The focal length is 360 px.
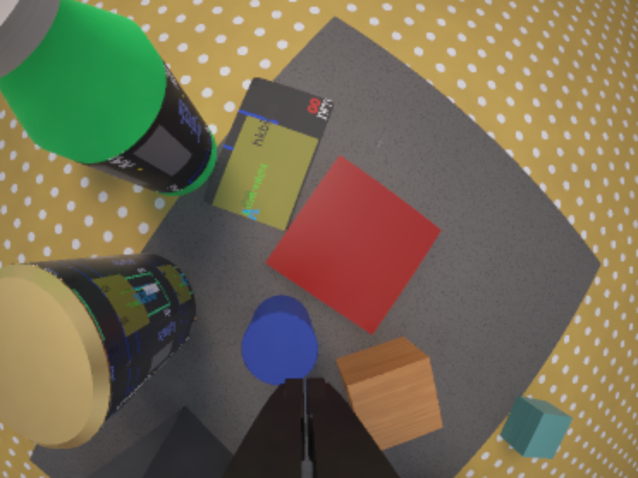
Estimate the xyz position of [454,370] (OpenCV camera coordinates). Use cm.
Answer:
(9.3, 8.7, 22.2)

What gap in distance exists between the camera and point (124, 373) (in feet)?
0.334

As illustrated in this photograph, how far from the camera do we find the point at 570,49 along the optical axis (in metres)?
0.237

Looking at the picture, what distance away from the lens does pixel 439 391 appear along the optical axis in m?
0.221

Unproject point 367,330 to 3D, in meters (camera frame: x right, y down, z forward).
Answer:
(0.029, 0.054, 0.210)

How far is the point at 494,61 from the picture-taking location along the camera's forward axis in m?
0.228

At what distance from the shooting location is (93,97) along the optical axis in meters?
0.081

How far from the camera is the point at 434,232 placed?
215mm

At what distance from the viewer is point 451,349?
0.222 meters

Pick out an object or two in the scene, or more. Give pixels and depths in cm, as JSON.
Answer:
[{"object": "tile", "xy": [355, 245], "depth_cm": 21.0}, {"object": "can", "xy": [74, 339], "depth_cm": 8.6}, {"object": "cylinder", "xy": [279, 341], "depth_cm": 15.7}, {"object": "bottle", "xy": [78, 78], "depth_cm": 7.3}, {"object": "card", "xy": [269, 152], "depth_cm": 21.2}, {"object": "block", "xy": [391, 391], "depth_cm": 17.2}]

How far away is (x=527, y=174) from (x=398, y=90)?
108 mm

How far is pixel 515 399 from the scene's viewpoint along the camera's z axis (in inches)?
8.92
